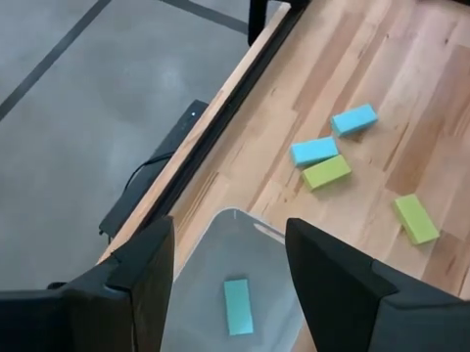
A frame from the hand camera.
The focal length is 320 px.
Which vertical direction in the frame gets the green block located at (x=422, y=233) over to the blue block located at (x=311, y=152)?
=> Up.
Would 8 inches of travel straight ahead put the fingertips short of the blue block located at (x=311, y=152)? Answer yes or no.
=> Yes.
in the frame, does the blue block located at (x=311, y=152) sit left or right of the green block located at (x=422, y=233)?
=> Left.
